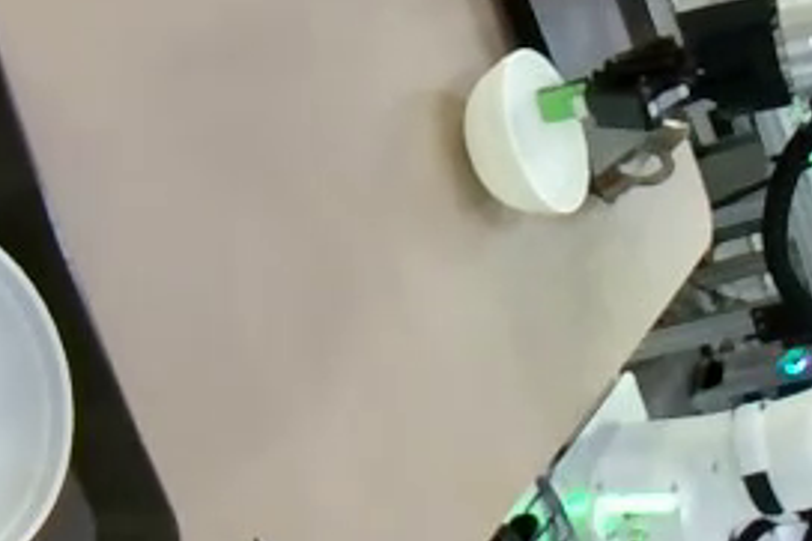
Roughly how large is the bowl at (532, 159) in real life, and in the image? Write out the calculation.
Actual span ≈ 11.1 cm
Edge pixels: (494, 67), (557, 213)
Apparent span = sqrt((557 - 494)^2 + (213 - 67)^2) = 159 px
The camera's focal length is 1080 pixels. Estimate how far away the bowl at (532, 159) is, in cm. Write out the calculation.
Distance = focal length * actual span / apparent span = 1080 * 11.1 / 159 = 75.4 cm
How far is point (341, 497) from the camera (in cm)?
54.7
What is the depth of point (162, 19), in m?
0.521
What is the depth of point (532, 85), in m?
0.772
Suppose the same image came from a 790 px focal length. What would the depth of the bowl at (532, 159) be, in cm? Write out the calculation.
Distance = focal length * actual span / apparent span = 790 * 11.1 / 159 = 55.2 cm
